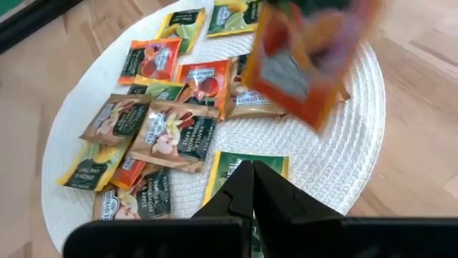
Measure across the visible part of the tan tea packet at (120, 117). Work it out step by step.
True span ≈ 6.5 cm
Endpoints: (102, 143), (137, 95)
Span in the image = √((137 - 102)² + (143 - 95)²) = 59 px
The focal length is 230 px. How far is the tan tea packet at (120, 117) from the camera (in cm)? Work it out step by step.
Distance = focal length × true span / span in the image = 230 × 6.5 / 59 = 25.3 cm
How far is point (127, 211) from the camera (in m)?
0.19
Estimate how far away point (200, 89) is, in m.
0.24
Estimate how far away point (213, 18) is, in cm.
30.0
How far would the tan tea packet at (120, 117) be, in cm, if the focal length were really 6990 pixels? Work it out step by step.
Distance = focal length × true span / span in the image = 6990 × 6.5 / 59 = 770.1 cm
